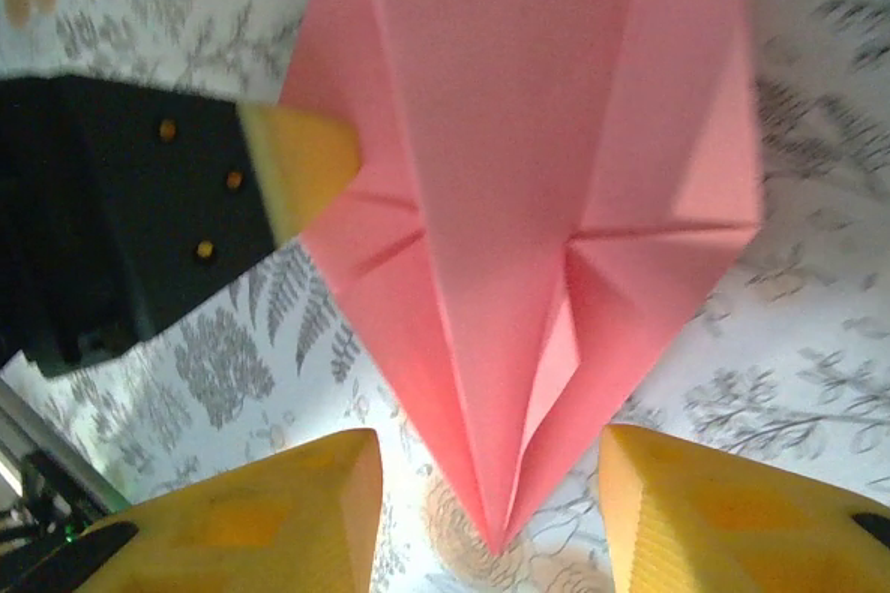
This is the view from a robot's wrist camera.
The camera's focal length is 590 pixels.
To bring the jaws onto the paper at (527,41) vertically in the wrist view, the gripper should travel 5.5 cm up.
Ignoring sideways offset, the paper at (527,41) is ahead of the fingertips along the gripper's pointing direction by 6.5 cm.
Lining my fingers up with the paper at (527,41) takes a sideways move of 0.9 cm to the right.
